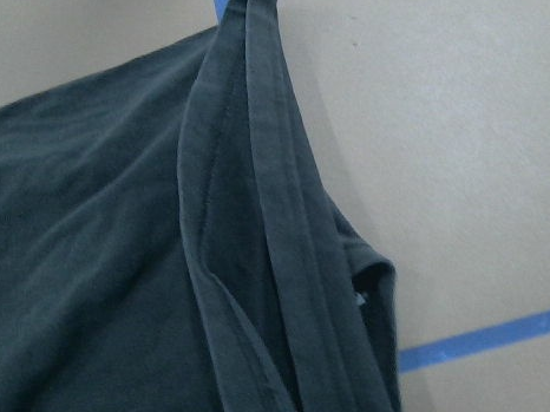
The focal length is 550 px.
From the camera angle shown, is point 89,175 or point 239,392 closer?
point 239,392

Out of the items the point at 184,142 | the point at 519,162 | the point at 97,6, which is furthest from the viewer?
the point at 97,6

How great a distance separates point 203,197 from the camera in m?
0.284

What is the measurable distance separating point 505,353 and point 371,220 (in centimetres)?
9.0

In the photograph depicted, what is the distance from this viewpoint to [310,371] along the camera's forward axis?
0.231 metres

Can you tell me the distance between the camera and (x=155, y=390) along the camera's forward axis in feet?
0.840

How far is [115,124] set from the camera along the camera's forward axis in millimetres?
329

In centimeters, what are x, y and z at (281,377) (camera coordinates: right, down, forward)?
(0.3, 7.6, 23.9)

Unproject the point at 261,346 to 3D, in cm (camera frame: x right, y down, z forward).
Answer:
(-0.6, 6.4, 24.5)

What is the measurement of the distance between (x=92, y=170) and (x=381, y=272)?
0.171 metres

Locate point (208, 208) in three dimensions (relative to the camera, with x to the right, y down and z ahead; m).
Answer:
(-0.034, 0.001, 0.283)

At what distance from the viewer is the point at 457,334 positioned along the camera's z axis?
24.0 cm

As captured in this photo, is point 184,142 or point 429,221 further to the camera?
point 184,142

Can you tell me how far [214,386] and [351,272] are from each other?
0.082 m

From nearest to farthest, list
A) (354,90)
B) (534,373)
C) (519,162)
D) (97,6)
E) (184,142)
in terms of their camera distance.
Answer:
(534,373)
(519,162)
(184,142)
(354,90)
(97,6)

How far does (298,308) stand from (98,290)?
10.4 centimetres

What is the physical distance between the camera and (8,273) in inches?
12.16

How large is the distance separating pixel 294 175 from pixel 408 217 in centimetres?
6.2

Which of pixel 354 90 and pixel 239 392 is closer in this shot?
pixel 239 392

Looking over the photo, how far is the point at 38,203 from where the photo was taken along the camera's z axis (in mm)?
318

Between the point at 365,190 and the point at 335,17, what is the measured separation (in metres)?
0.124

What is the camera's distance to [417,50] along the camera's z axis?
12.49 inches

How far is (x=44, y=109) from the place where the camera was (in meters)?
0.359
